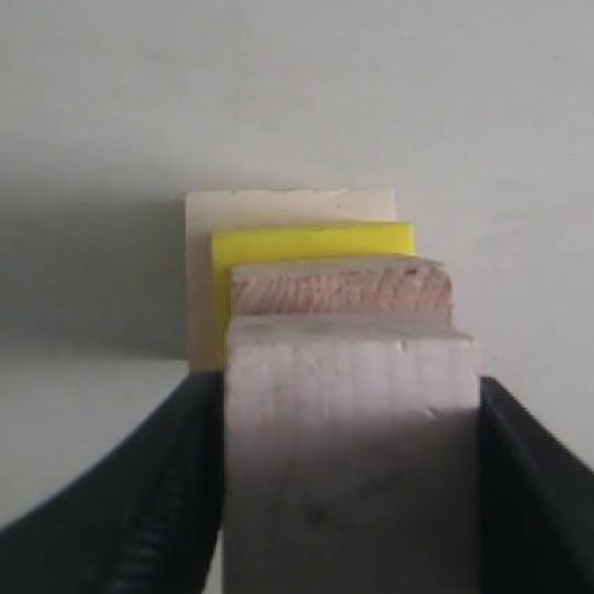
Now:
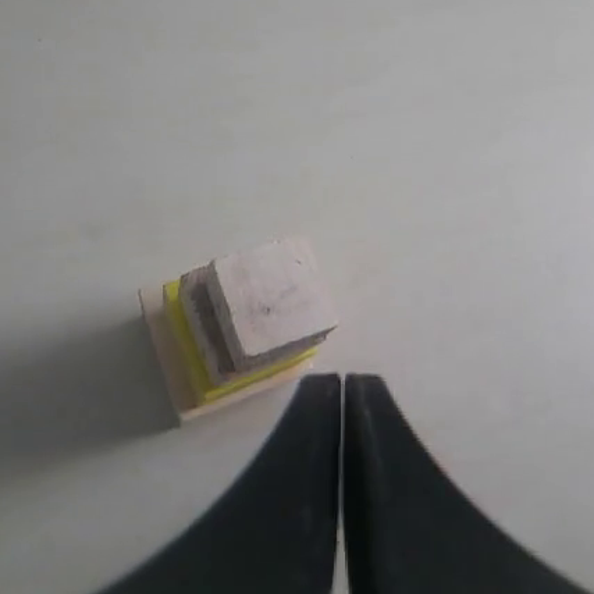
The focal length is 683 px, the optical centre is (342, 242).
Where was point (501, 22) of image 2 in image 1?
out of view
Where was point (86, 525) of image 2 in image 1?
[43, 447]
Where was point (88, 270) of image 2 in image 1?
[130, 111]
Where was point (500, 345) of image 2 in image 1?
out of view
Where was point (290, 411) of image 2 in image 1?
on the gripper
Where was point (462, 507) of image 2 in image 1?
on the gripper
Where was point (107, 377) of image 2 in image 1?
[118, 268]
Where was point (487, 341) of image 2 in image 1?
out of view
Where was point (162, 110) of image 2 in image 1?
out of view
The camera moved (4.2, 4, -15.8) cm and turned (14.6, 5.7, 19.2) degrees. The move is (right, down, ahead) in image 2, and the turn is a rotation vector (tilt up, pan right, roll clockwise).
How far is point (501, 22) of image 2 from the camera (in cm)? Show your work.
In image 1: out of view, so can't triangulate
Depth ≈ 60.2 cm
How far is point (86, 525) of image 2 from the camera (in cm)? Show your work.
In image 1: (43, 447)
Lens distortion: small
With the camera's turn undone = (43, 447) rotated by (-14.6, -5.7, -19.2) degrees = (43, 794)
Disparity in y = 794 − 525 = 269 px
Pixels from centre = 794 − 242 = 552 px
Depth = (focal length × move down − pixels from centre × move ahead) ÷ disparity = (683 × 4 − 552 × (-15.8)) ÷ 269 = (2732 − (-8721.6)) ÷ 269 = 11453.6 ÷ 269 = 42.6 cm
